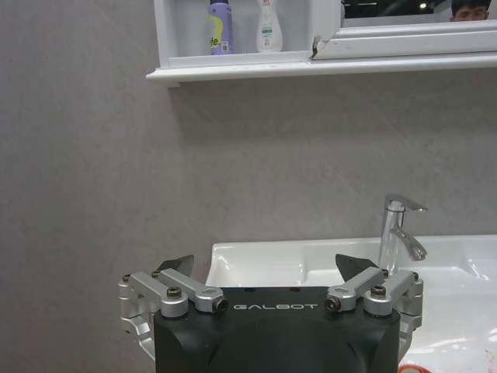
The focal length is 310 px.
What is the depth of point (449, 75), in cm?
62.4
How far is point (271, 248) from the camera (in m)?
0.706
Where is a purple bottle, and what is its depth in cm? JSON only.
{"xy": [221, 34], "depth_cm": 55.8}
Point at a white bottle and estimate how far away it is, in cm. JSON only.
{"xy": [269, 36], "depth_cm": 54.2}
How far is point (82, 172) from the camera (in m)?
0.700
